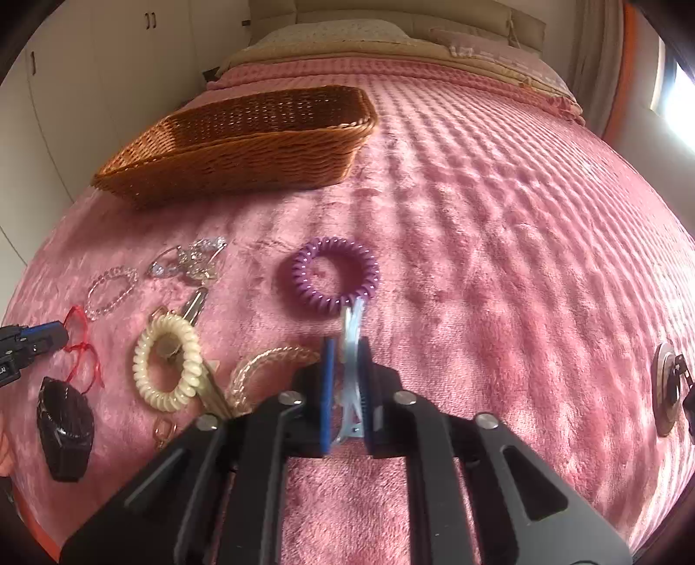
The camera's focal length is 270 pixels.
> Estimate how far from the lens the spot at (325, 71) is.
0.702 metres
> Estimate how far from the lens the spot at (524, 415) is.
0.106 metres
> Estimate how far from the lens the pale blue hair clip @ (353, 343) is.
0.117 metres
